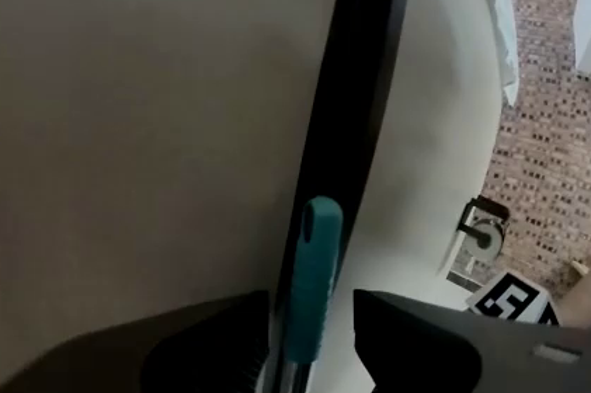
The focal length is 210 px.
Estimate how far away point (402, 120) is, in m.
0.122
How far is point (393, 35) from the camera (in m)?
0.093
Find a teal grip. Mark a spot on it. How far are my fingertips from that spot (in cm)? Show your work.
Where the fingertips would meet: at (329, 284), depth ≈ 11.0 cm
Teal grip: at (317, 250), depth ≈ 9.2 cm
Forward = object depth − fingertip depth = 9.2 − 11.0 = -1.8 cm
Right of the fingertips ≈ -0.7 cm
Down from the fingertips ≈ -2.5 cm
Distance = √(forward² + right² + down²) = √((-1.8)² + (-0.7)² + (-2.5)²) = 3.2 cm
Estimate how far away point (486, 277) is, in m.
1.710
